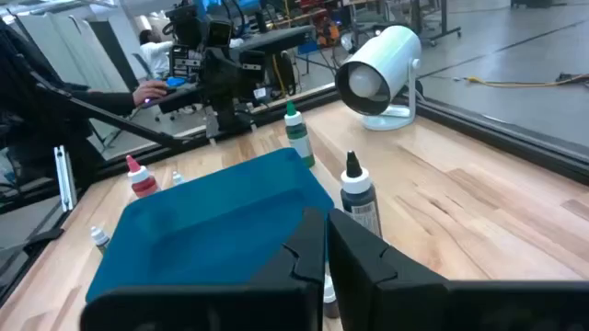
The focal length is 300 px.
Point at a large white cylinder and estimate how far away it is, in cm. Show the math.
Pixel: (391, 50)
Opposite edges: (347, 104), (416, 35)
Apparent size = √((416 − 347)² + (104 − 35)²) = 98 px
True size ≈ 18.0 cm
Distance from the camera = focal length × true size ÷ apparent size = 300 × 18.0 ÷ 98 = 55.1 cm
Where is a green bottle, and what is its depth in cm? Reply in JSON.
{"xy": [297, 134], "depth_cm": 48.6}
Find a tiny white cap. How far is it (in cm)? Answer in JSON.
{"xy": [98, 235], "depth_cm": 42.8}
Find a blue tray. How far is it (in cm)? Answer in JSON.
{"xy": [203, 231], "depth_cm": 43.7}
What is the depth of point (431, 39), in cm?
415.9
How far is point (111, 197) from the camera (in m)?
0.624
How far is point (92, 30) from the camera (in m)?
3.758
